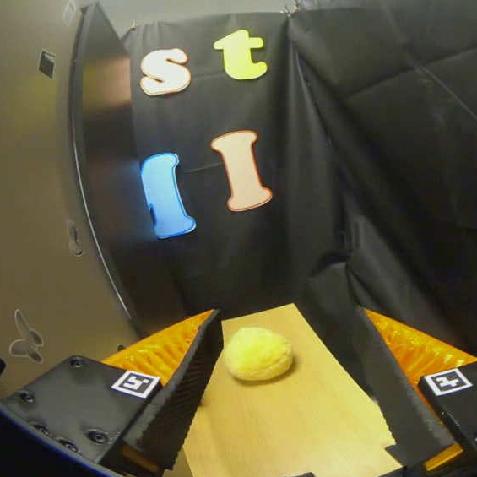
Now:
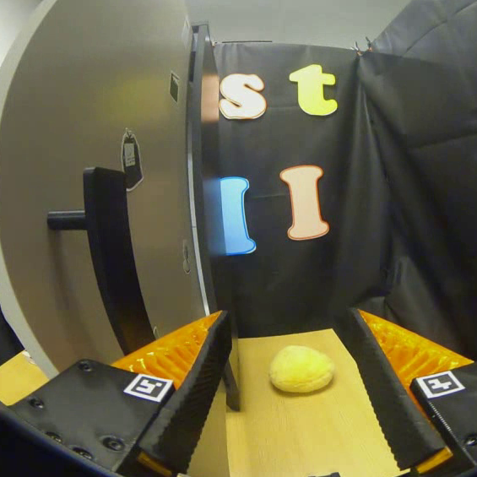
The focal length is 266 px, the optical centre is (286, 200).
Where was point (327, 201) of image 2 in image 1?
[265, 166]
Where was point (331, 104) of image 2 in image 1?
[260, 66]
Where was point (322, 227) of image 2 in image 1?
[264, 194]
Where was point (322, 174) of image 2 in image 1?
[257, 138]
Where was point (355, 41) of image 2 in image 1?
[285, 4]
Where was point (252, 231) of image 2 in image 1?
[188, 208]
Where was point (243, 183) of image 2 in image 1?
[172, 159]
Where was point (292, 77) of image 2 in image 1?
[217, 45]
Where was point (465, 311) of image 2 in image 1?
[433, 269]
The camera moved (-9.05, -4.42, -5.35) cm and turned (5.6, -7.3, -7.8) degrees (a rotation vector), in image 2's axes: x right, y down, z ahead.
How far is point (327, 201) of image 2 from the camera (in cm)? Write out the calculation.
Match in image 1: (265, 166)
Lens distortion: too large to triangulate
Depth by eye ≈ 96.1 cm
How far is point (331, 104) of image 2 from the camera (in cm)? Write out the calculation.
Match in image 1: (260, 66)
Lens distortion: too large to triangulate
Depth by eye ≈ 98.8 cm
